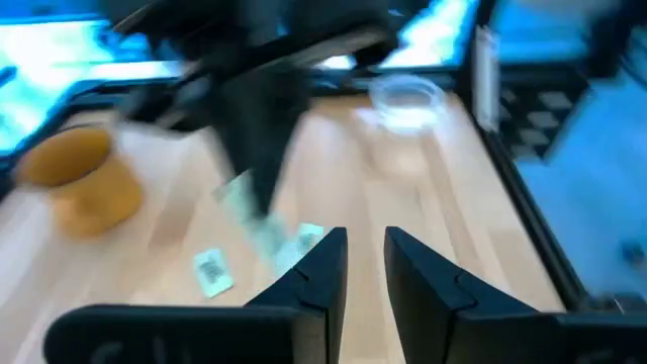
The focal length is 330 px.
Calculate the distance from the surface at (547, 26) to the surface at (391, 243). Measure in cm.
around 69.6 centimeters
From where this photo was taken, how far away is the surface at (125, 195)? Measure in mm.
around 425 millimeters
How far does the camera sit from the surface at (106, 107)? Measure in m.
around 0.604 meters
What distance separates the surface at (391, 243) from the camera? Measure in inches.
around 3.7 inches
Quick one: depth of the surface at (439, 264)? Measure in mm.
around 77 millimeters
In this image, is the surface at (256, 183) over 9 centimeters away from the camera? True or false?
true
